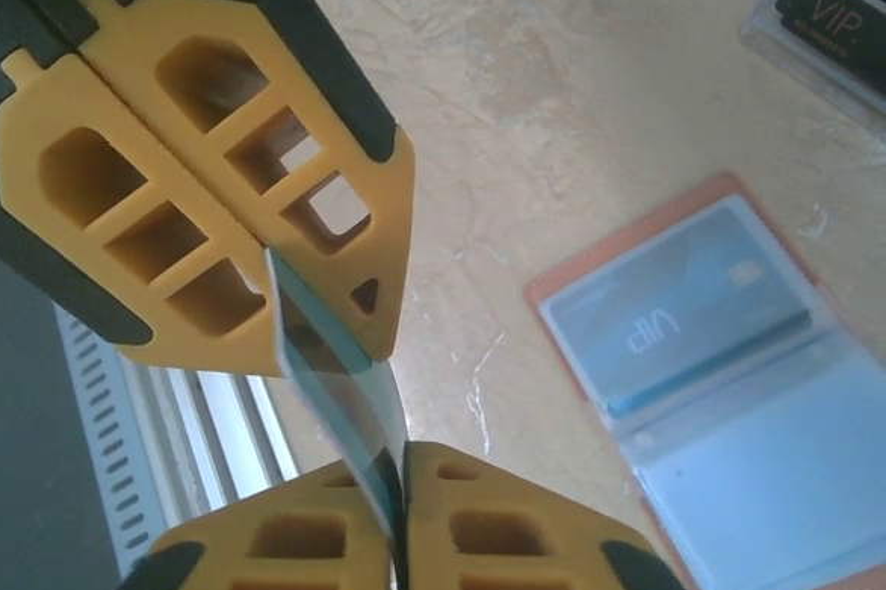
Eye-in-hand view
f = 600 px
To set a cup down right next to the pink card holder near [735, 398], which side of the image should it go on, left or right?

right

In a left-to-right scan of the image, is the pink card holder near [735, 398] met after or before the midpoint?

after

